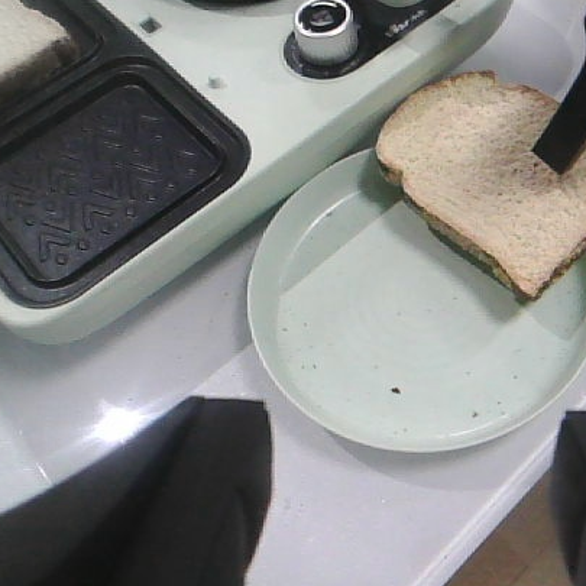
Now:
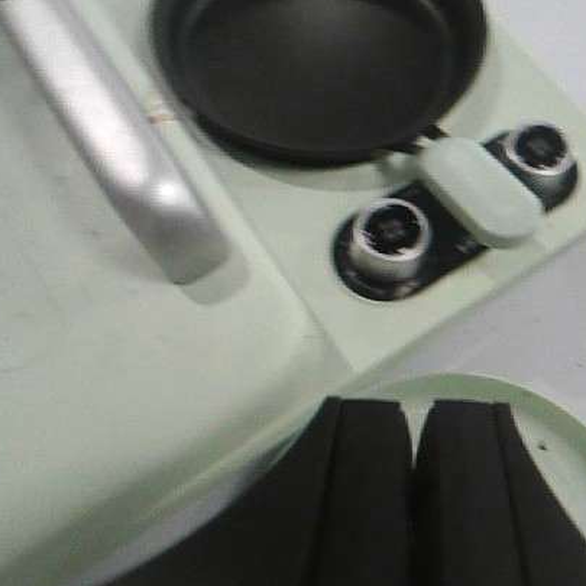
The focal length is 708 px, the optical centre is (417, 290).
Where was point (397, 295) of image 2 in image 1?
[338, 74]
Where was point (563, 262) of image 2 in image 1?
[498, 64]
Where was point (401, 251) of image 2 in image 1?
[330, 30]
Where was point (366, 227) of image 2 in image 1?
[301, 17]
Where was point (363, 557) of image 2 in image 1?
on the gripper
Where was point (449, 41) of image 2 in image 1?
out of view
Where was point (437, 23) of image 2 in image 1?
out of view
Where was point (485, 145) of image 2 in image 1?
out of view
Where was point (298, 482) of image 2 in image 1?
on the gripper
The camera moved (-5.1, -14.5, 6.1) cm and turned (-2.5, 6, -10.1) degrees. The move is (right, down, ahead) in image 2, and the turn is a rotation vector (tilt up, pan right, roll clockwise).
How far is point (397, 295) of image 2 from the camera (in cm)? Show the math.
Match in image 1: (338, 74)
Lens distortion: small
Without the rotation = (338, 74) rotated by (2.5, -6, 10.1) degrees = (304, 19)
Disparity in y = 19 - 295 = -276 px
Pixels from centre = 19 - 290 = -271 px
Depth = (focal length · move down - pixels from centre · move ahead) / disparity = (708 · (-14.5) - (-271) · 6.1) / (-276) = (-10266 - (-1653.1)) / (-276) = -8612.9 / (-276) = 31.2 cm
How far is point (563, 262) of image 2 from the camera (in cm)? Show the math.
Match in image 1: (498, 64)
Lens distortion: small
Without the rotation = (498, 64) rotated by (2.5, -6, 10.1) degrees = (466, 43)
Disparity in y = 43 - 262 = -219 px
Pixels from centre = 43 - 290 = -247 px
Depth = (focal length · move down - pixels from centre · move ahead) / disparity = (708 · (-14.5) - (-247) · 6.1) / (-219) = (-10266 - (-1506.7)) / (-219) = -8759.3 / (-219) = 40.0 cm
